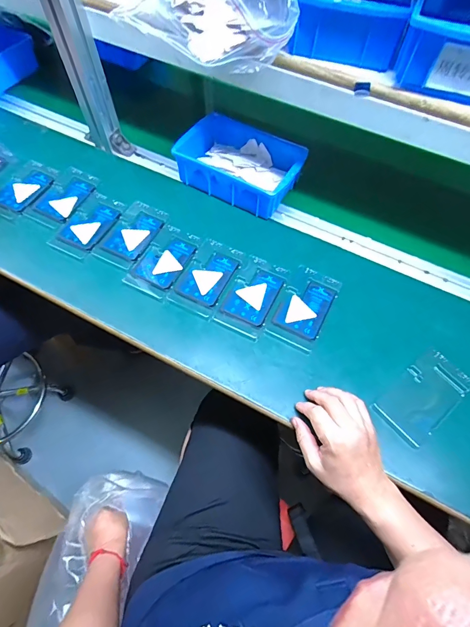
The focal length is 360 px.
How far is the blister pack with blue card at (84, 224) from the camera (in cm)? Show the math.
Edge pixels: (106, 204), (70, 246)
Actual size ≈ 9.1 cm
Size in the image = √((106 - 70)² + (246 - 204)²) = 55 px
Depth = focal length × actual size / size in the image = 360 × 9.1 / 55 = 59.6 cm
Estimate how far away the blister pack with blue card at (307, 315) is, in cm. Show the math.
Edge pixels: (320, 274), (287, 343)
Actual size ≈ 11.2 cm
Size in the image = √((320 - 287)² + (343 - 274)²) = 76 px
Depth = focal length × actual size / size in the image = 360 × 11.2 / 76 = 53.1 cm
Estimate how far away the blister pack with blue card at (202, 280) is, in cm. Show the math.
Edge pixels: (234, 258), (200, 315)
Actual size ≈ 10.1 cm
Size in the image = √((234 - 200)² + (315 - 258)²) = 66 px
Depth = focal length × actual size / size in the image = 360 × 10.1 / 66 = 55.1 cm
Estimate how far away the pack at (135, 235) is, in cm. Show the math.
Edge pixels: (157, 217), (117, 265)
Actual size ≈ 10.3 cm
Size in the image = √((157 - 117)² + (265 - 217)²) = 62 px
Depth = focal length × actual size / size in the image = 360 × 10.3 / 62 = 59.8 cm
